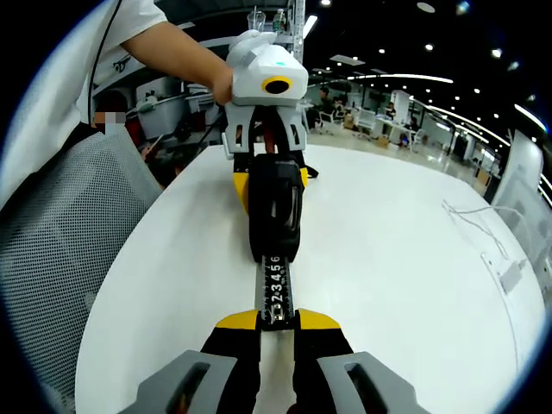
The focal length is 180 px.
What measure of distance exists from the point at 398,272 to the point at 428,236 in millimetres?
107

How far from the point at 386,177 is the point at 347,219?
0.786 feet

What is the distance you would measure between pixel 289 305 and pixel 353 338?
60 mm

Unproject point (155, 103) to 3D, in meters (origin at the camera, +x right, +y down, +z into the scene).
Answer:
(-0.824, -0.780, 0.841)

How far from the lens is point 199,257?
176 millimetres

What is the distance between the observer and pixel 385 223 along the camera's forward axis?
9.08 inches

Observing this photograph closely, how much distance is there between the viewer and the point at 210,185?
30.7 centimetres

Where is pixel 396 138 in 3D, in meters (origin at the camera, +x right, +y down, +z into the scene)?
(2.772, -1.879, 3.326)

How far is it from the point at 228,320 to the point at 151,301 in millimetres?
101

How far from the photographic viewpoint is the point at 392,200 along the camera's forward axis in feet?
0.941

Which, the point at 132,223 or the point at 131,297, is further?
the point at 132,223

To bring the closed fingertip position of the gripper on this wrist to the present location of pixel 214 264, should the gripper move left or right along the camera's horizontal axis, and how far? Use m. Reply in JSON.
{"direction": "left", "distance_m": 0.068}

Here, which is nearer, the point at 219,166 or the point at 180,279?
the point at 180,279

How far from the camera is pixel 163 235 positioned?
0.198 meters

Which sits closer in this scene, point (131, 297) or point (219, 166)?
point (131, 297)

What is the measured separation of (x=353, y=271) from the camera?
16.7 cm

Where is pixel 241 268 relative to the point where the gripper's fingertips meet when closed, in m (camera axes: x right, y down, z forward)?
(-0.040, -0.013, 0.044)

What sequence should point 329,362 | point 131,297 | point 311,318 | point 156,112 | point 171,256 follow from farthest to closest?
point 156,112 > point 171,256 > point 131,297 > point 311,318 > point 329,362

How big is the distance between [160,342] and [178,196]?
238 mm

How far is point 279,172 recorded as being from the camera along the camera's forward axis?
148 millimetres

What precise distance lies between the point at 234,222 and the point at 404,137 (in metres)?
4.721

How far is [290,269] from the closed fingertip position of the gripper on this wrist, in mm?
47

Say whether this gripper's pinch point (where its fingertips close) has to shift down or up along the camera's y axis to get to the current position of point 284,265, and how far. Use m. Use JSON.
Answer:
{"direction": "up", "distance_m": 0.022}

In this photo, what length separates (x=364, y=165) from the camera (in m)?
0.431

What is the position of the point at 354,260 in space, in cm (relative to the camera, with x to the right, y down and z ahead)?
(8.2, 4.5, 17.8)

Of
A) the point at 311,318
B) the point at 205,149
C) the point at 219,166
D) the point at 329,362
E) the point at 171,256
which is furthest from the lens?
the point at 205,149

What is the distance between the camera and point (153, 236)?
0.195 metres
